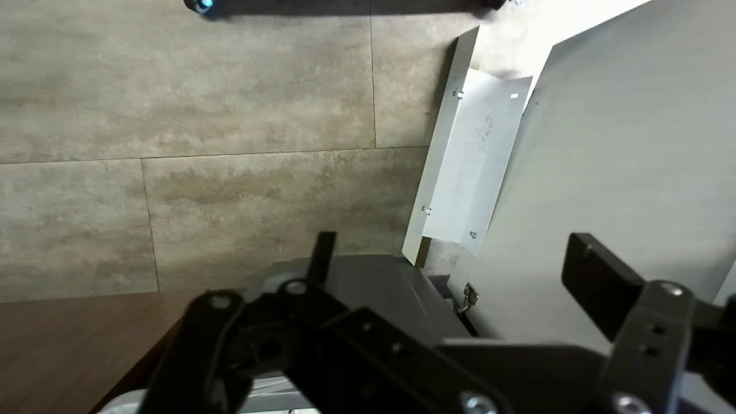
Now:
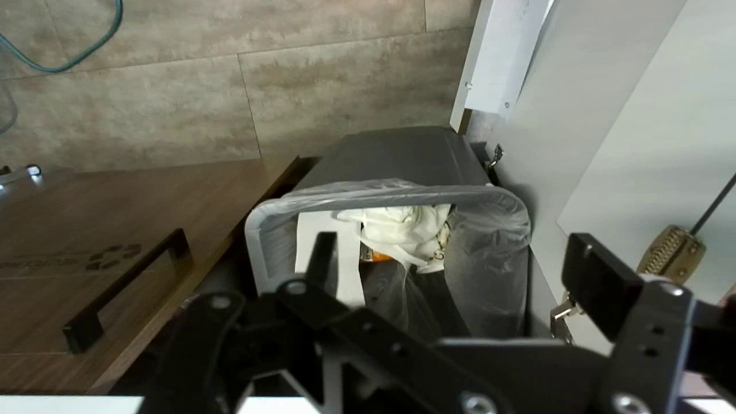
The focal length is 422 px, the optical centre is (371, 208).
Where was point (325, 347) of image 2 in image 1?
on the gripper
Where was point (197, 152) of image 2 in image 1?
[67, 280]
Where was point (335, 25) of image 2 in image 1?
[269, 133]
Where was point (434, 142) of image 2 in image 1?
[388, 273]
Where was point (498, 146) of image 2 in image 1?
[468, 286]
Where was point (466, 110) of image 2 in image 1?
[424, 239]
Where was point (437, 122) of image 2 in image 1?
[388, 250]
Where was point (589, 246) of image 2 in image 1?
on the gripper
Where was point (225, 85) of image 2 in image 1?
[120, 196]
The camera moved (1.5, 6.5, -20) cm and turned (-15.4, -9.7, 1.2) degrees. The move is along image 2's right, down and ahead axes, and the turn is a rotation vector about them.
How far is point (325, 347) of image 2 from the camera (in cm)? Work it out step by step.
Same point in image 1: it moves with the camera, so can't triangulate
Estimated depth ≈ 9.5 cm
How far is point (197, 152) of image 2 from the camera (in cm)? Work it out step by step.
Same point in image 1: (67, 280)
Lens distortion: small
Corrected for the turn = (67, 280) rotated by (15.4, 9.7, -1.2) degrees = (167, 169)
Disparity in x = 167 - 197 = -30 px
Pixels from centre = 167 - 371 = -204 px
Depth = (focal length · move right - pixels from centre · move ahead) / disparity = (422 · 1.5 - (-204) · (-20)) / (-30) = (633 - 4080) / (-30) = -3447 / (-30) = 114.9 cm
